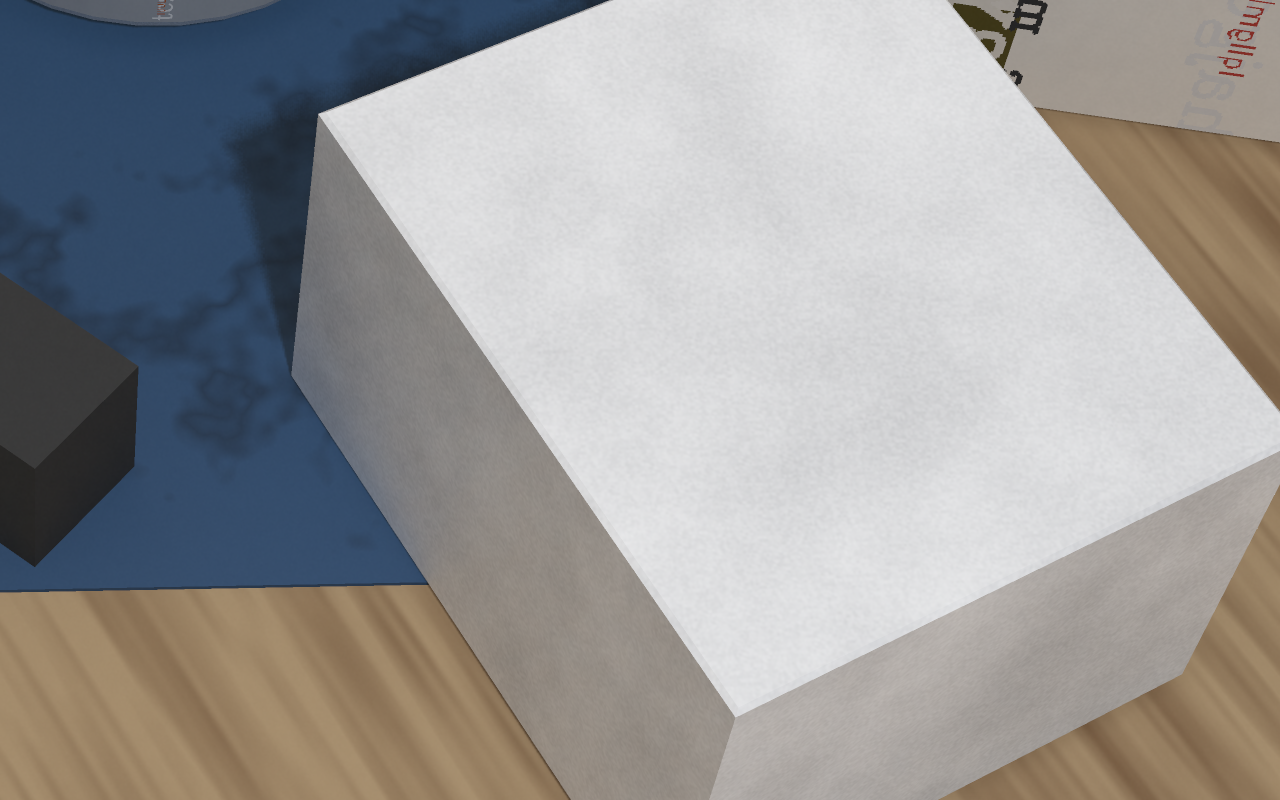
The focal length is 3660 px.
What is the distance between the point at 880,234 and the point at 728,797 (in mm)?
86

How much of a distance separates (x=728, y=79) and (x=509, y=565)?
80 millimetres

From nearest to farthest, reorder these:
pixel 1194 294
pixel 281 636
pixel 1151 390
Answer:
pixel 1151 390
pixel 281 636
pixel 1194 294

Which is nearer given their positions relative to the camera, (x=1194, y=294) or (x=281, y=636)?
(x=281, y=636)

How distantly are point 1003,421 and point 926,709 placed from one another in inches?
1.70

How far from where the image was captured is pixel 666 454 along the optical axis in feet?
1.659

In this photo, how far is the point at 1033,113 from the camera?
0.550 meters

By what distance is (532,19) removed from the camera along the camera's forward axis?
2.090ft

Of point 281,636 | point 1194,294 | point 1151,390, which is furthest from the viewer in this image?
point 1194,294

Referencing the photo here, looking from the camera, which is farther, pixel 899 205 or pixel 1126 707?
pixel 1126 707

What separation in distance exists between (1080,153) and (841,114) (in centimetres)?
10.5

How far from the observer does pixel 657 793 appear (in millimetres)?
519

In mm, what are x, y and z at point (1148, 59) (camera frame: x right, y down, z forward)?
(87, -58, 628)

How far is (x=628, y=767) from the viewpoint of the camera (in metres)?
0.525

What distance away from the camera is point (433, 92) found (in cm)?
53.6

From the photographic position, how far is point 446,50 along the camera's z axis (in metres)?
0.631

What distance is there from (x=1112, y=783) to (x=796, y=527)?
0.306 ft

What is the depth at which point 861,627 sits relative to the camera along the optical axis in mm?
494

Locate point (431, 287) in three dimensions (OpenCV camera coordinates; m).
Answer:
(-0.030, -0.016, 0.520)

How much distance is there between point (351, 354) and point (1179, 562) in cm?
12.9

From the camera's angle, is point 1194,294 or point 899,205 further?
point 1194,294

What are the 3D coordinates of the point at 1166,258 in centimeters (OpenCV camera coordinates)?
(9.0, -2.4, 62.7)

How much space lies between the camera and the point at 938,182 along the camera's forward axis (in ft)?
1.771
